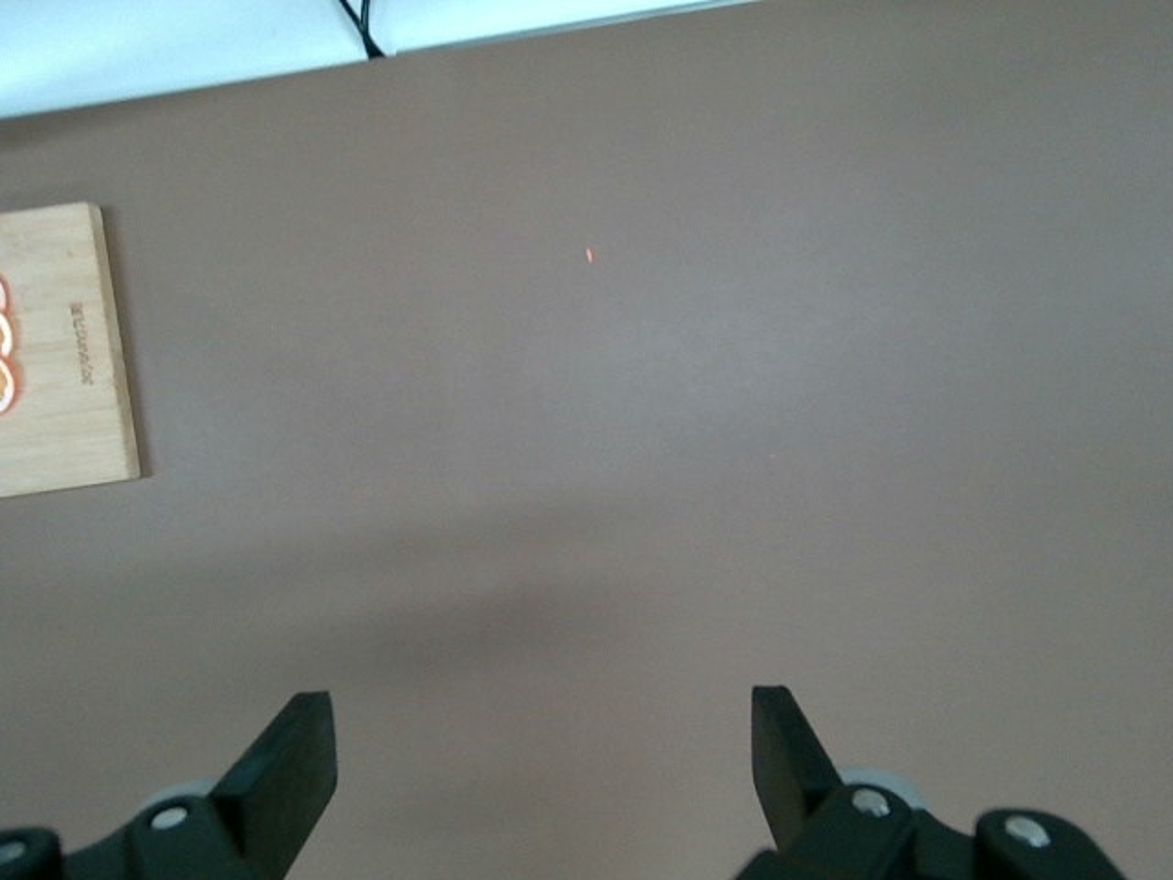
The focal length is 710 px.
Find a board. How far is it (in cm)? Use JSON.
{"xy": [66, 422], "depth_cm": 59.7}
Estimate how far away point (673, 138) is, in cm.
59.3
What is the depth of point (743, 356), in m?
0.60
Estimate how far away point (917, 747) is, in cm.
60.3
